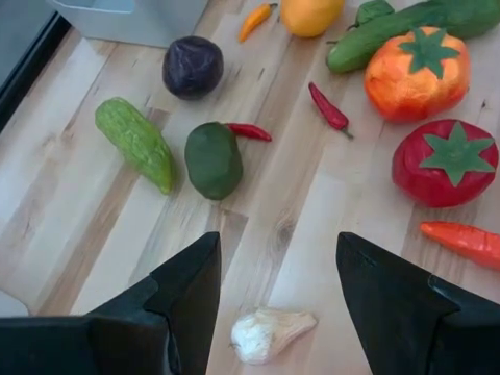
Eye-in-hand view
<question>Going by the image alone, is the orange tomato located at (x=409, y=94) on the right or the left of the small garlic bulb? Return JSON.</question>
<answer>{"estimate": "right"}</answer>
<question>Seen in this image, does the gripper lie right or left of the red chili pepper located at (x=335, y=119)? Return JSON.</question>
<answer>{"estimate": "left"}</answer>
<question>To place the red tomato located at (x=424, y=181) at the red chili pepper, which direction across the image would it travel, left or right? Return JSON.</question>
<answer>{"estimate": "left"}</answer>
